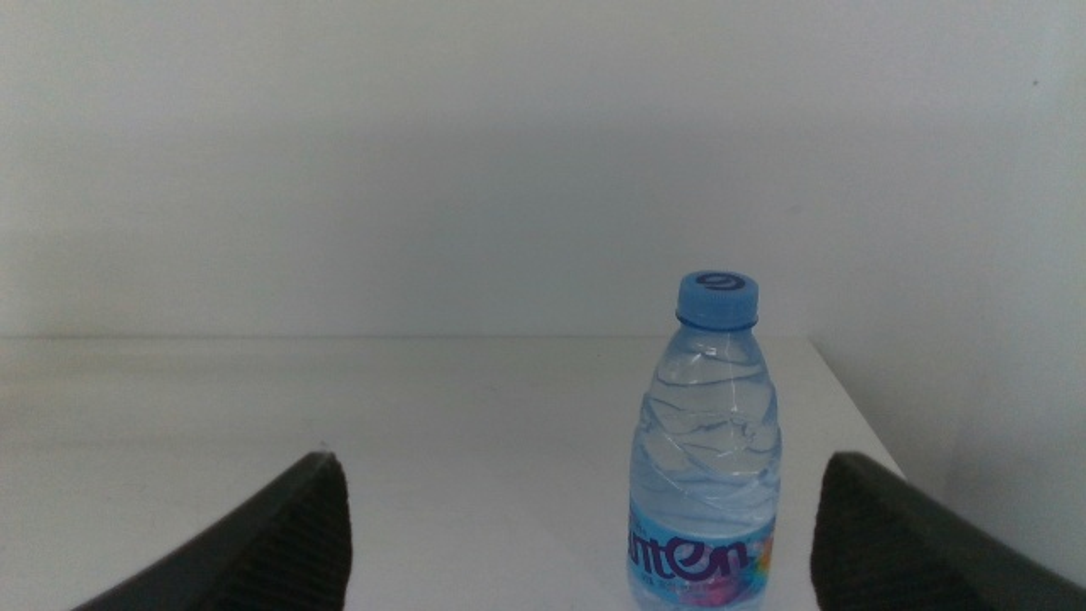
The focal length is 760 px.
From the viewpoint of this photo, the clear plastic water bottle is 0.305m away.
